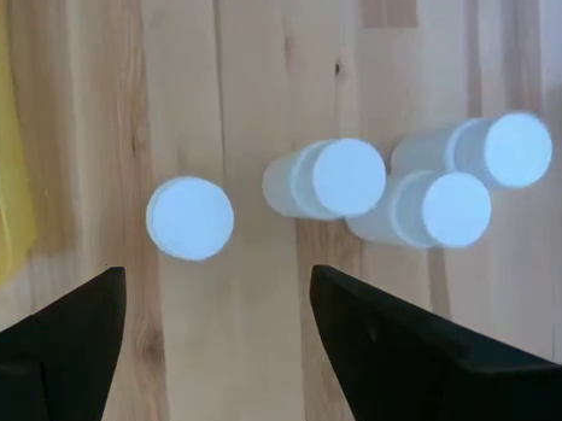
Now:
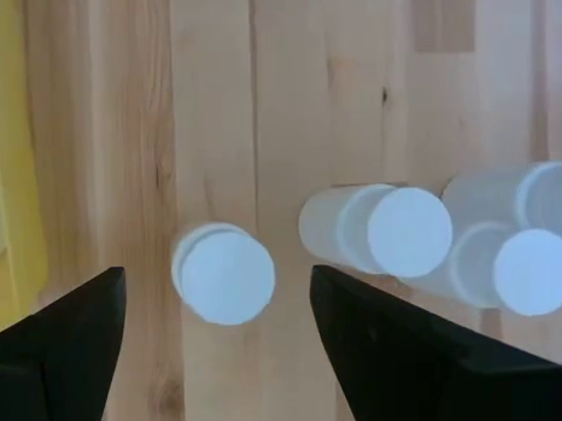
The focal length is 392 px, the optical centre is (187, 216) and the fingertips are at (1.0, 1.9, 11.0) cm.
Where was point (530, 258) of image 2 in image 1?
[453, 197]
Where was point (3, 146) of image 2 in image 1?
out of view
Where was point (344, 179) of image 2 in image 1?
[302, 140]
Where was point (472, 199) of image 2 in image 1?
[413, 155]
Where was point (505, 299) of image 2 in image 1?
[434, 233]
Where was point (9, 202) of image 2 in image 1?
[1, 169]
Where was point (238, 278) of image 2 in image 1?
[202, 217]
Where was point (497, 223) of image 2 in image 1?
[429, 171]
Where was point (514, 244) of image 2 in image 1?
[439, 185]
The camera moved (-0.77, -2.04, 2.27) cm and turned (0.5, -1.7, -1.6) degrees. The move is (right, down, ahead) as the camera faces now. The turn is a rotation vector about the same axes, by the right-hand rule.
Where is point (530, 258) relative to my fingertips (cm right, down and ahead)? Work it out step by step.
In image 1: (453, 197)
Lens distortion: small
Without the rotation = (453, 197) rotated by (-0.5, 1.7, 1.6) degrees = (471, 208)
Disparity in x = 471 - 530 = -59 px
Pixels from centre = 471 - 187 = 284 px
Depth = (focal length * move right - pixels from centre * move ahead) / disparity = (392 * (-0.77) - 284 * 2.27) / (-59) = (-301.84 - 644.68) / (-59) = -946.52 / (-59) = 16.0 cm
Right of the camera ≈ 14.2 cm
Down from the camera ≈ 1.7 cm
Offset = (right, down, depth) - fingertips = (14.2, 1.7, 16.0) - (1.0, 1.9, 11.0) = (13.2, -0.2, 5.0) cm
Would closing now pinch that exact spot? no
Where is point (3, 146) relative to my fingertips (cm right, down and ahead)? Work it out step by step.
In image 1: out of view, so can't triangulate
Depth ≈ 15.8 cm
Right of the camera = (x - centre x) * depth / focal length = (3 - 187) * 15.8 / 392 = -7.4 cm
Down from the camera = (y - centre y) * depth / focal length = (146 - 216) * 15.8 / 392 = -2.8 cm
Offset = (right, down, depth) - fingertips = (-7.4, -2.8, 15.8) - (1.0, 1.9, 11.0) = (-8.4, -4.7, 4.8) cm
Would closing now pinch that exact spot? no
